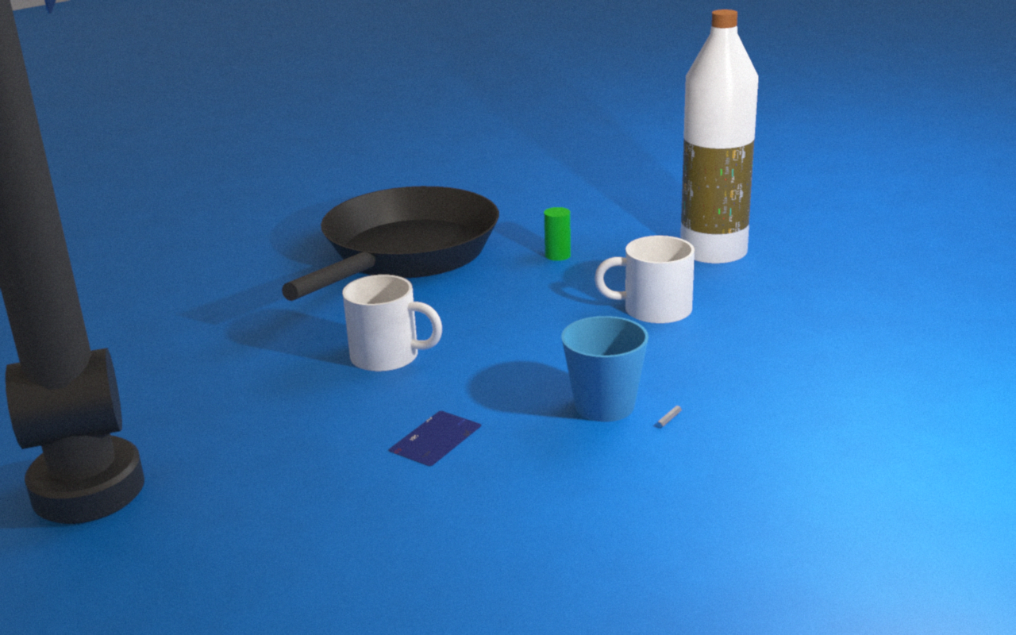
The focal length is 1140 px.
- Calculate the distance from the cylinder at (557, 233) to pixel (101, 459). Report lengths in cm.
- 67 centimeters
- The cylinder at (557, 233) — depth, in cm?
- 149 centimeters
- Tell me if the mug at (385, 323) is nearer to the camera than 70 centimeters.
- no
